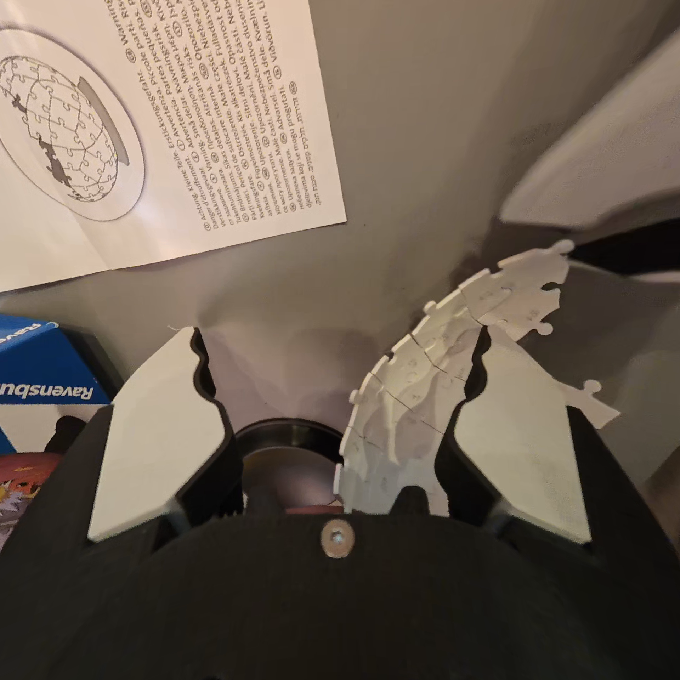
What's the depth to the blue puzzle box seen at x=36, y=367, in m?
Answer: 0.117
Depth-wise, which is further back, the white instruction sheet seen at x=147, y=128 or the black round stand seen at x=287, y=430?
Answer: black round stand
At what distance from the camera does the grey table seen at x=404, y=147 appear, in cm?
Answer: 9.8
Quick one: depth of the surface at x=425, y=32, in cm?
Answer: 8.3
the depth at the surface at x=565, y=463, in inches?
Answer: 2.5
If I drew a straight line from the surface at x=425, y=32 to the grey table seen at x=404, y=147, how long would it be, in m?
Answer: 0.028
